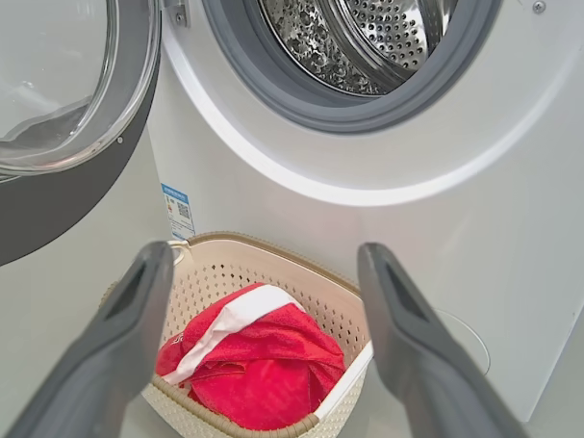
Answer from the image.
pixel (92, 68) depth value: 47.8 centimetres
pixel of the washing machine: (554, 186)
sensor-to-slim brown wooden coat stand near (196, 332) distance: Slim brown wooden coat stand not found
